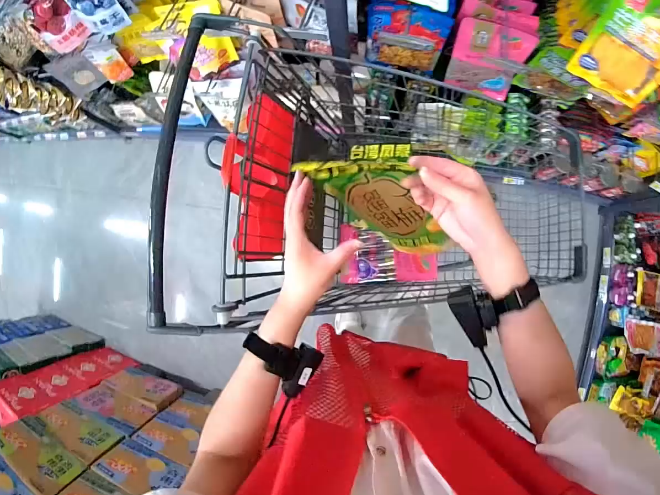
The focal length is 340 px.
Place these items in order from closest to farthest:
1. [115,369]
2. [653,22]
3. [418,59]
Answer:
[653,22], [418,59], [115,369]

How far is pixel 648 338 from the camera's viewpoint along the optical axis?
851mm

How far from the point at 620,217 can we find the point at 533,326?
1.339 meters

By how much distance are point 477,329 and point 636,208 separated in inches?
55.35

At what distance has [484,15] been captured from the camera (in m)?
0.559

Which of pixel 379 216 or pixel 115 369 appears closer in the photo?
pixel 379 216

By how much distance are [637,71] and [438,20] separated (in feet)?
1.366

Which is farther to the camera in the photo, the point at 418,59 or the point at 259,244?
the point at 418,59

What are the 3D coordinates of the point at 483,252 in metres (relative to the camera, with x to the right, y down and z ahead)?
(0.159, 0.006, 0.329)

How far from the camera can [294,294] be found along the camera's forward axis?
0.382 metres

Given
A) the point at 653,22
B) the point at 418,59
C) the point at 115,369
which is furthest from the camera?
the point at 115,369

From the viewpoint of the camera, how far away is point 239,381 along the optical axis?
35.4cm

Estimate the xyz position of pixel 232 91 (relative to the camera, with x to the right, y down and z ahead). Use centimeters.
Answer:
(-33.2, -49.1, 98.4)

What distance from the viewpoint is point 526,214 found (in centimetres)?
83.3

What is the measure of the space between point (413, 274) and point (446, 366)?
15.95 inches

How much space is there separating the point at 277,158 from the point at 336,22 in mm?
260

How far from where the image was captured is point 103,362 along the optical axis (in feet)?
4.339

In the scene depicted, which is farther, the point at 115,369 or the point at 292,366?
the point at 115,369

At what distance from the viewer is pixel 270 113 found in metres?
0.581

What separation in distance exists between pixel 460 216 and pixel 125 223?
6.050ft

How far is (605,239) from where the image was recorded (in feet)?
3.901

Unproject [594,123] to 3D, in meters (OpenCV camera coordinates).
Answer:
(0.877, -0.432, 0.837)

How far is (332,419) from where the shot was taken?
0.331m
